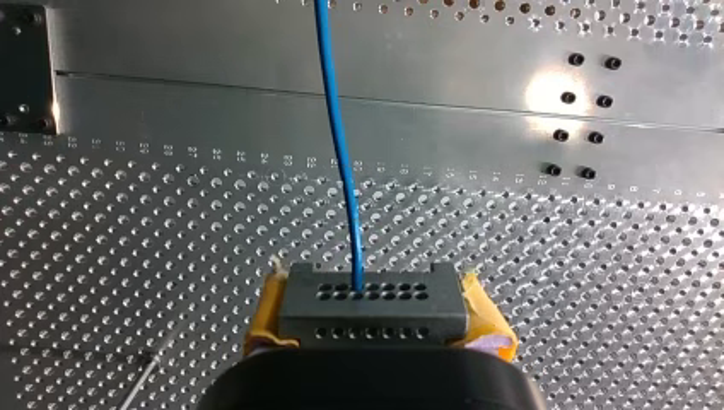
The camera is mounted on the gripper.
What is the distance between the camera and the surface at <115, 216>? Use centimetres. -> about 45.1 cm
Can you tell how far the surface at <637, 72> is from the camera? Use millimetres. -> about 418 mm
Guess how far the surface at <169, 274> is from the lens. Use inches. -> about 18.4 in
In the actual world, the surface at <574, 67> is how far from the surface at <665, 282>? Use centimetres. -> about 21.8 cm
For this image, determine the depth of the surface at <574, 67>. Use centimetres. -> about 41.6 cm
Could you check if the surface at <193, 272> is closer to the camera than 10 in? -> no
